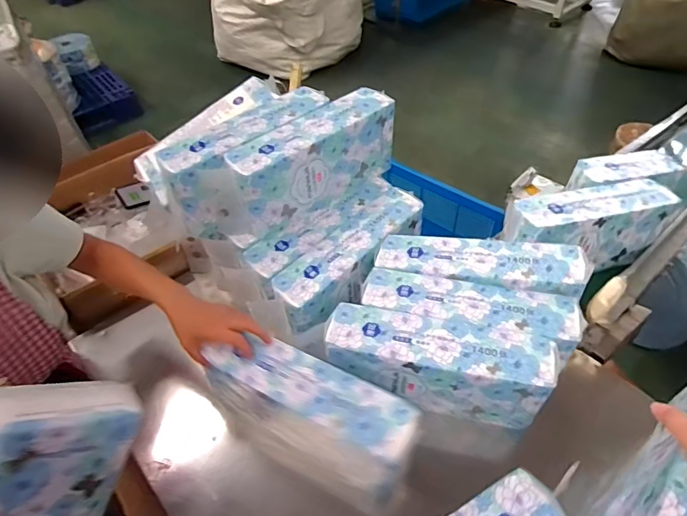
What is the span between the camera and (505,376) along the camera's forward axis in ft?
2.193

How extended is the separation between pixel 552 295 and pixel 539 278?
0.037 m

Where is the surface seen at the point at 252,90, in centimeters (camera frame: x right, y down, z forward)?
(-21.5, -39.7, 106.7)

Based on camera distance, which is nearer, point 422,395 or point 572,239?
point 422,395

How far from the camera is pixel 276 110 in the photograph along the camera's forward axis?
0.897m

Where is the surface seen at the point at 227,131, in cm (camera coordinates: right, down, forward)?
(-21.9, -23.7, 84.9)

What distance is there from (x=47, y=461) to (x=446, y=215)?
1.565 metres

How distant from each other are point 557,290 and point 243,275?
552mm

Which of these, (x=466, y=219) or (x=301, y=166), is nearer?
(x=301, y=166)

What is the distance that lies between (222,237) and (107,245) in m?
0.212

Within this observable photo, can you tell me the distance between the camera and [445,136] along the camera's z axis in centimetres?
251.9

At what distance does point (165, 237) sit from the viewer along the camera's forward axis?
3.475 ft

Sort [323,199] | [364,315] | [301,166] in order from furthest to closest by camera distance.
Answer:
[323,199]
[301,166]
[364,315]

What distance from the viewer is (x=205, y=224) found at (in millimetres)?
861

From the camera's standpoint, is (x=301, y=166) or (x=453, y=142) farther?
(x=453, y=142)

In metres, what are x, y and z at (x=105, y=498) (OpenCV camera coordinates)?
(-0.307, 0.309, 0.580)

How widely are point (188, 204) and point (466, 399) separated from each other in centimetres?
59.0

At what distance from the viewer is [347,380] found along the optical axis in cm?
67.7

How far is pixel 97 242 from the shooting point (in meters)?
0.755

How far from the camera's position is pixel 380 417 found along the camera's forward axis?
632mm

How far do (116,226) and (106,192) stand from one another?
13.0 cm

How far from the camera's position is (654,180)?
37.32 inches

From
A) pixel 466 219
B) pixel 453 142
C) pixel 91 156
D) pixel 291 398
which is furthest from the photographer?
pixel 453 142
